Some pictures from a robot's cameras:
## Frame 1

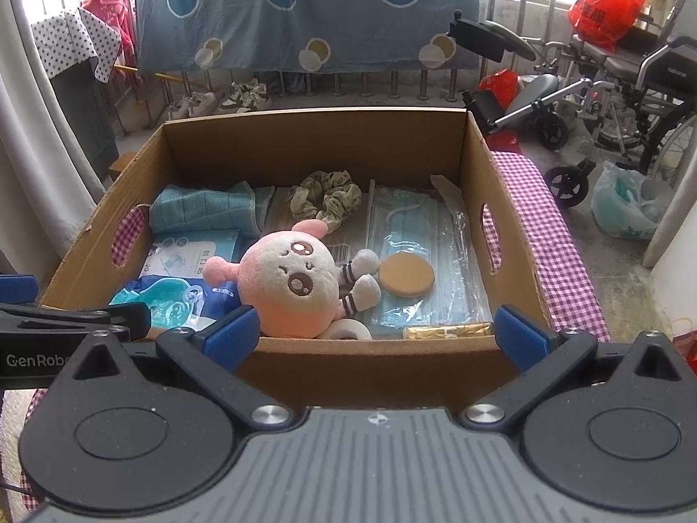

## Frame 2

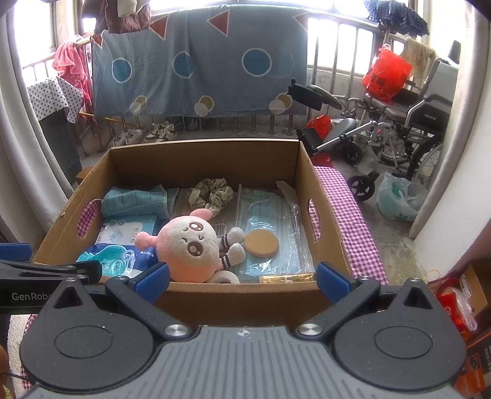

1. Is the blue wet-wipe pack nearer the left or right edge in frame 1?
Left
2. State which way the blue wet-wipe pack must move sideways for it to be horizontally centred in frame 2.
Right
